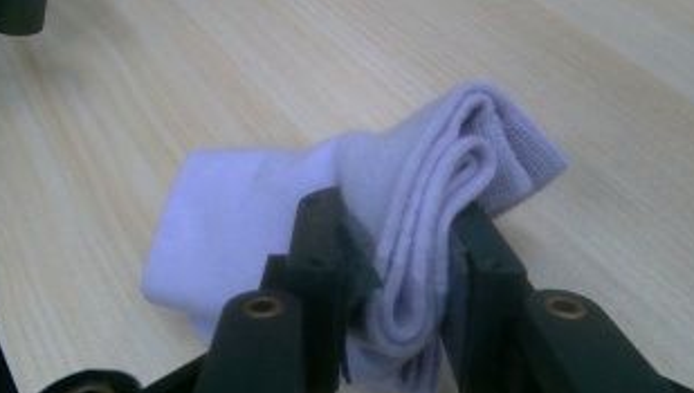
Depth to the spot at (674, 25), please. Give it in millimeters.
139 mm.

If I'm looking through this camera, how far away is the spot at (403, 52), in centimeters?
15.5 cm.

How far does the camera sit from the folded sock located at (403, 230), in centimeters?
8.3 cm.

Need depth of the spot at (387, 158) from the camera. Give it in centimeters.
8.9 cm.

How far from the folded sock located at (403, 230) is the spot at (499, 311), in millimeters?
20 mm.

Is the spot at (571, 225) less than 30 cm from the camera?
Yes.

